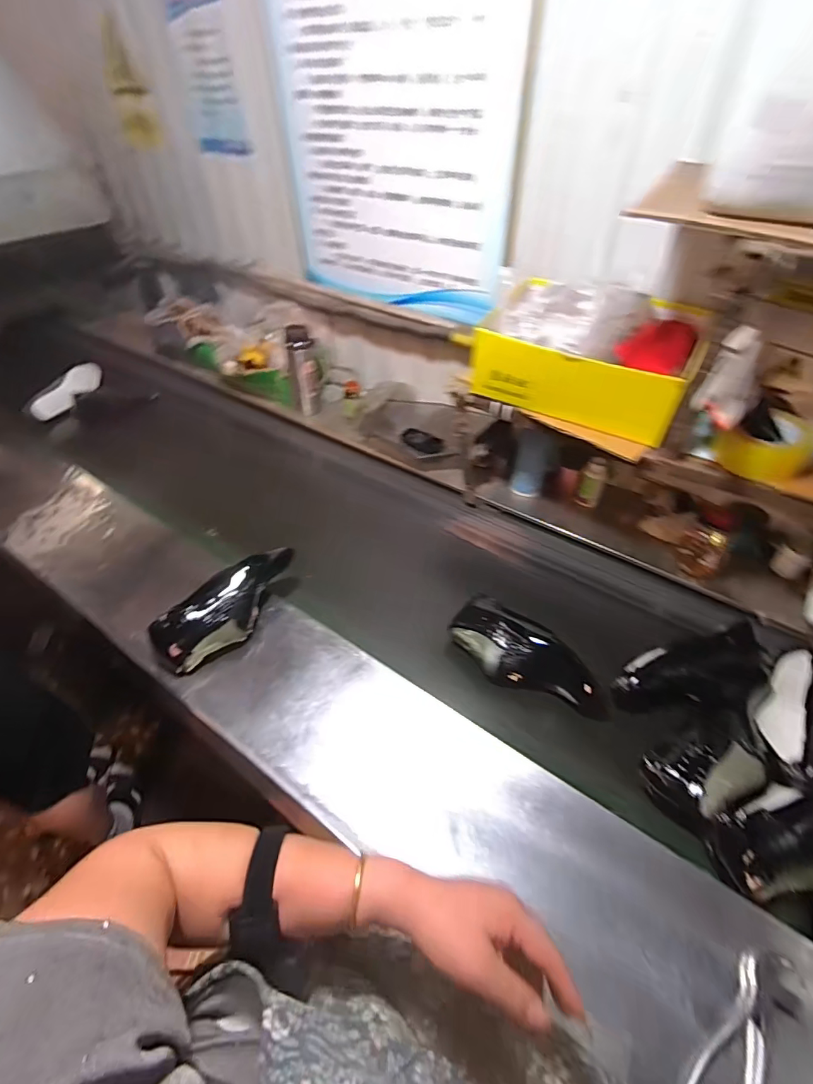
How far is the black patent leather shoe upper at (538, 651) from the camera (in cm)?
76.4
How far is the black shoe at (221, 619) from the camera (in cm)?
79.0
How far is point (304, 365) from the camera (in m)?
1.264
